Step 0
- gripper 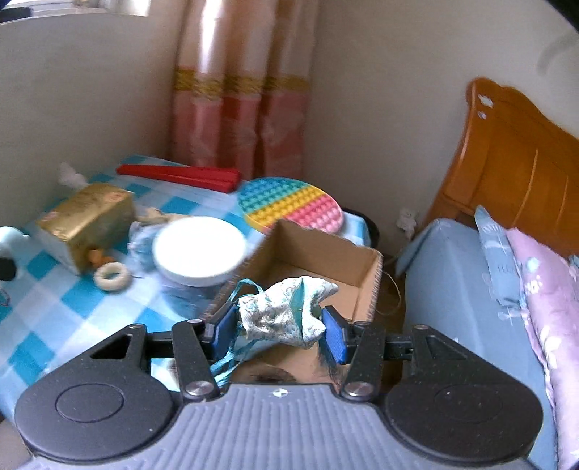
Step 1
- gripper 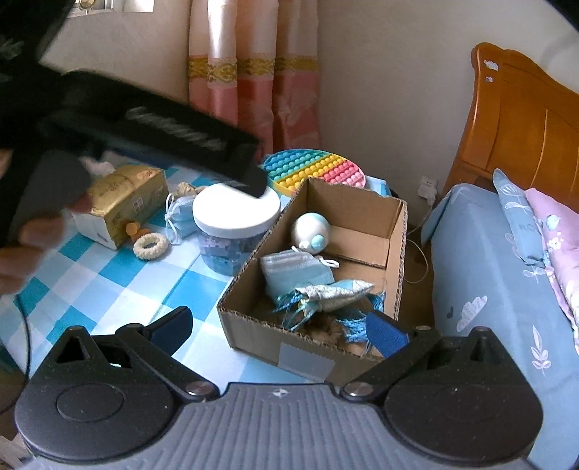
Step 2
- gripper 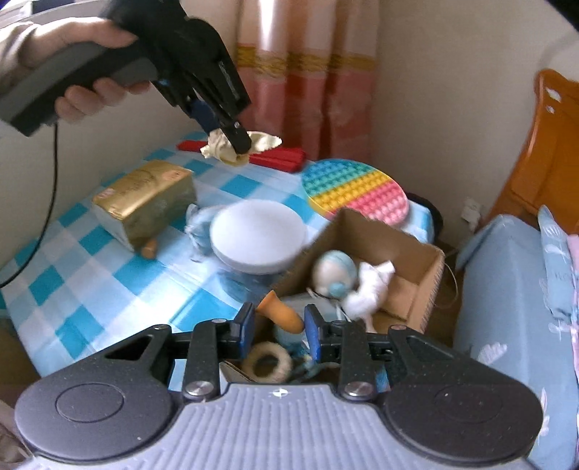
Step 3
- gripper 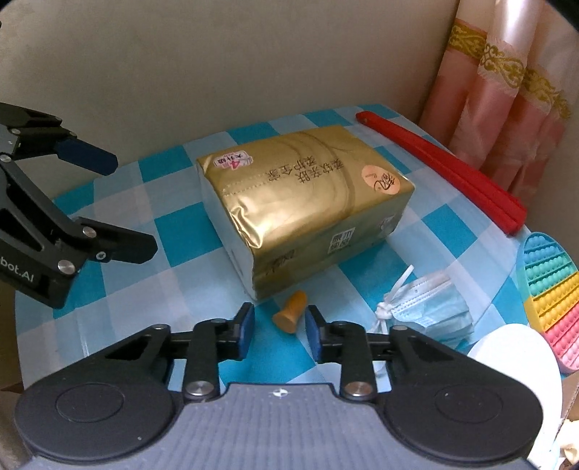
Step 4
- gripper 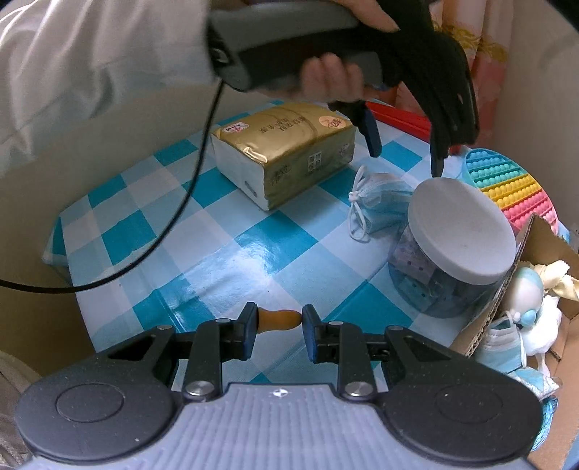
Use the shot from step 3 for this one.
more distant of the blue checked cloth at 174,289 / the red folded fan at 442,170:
The red folded fan.
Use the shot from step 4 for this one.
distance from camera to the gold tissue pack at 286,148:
23.6 cm.
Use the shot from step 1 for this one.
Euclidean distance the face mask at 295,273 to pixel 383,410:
21.7 cm.
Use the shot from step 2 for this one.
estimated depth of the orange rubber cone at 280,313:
14.7 cm.
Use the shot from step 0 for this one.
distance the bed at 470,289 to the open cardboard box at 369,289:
54.4 cm.
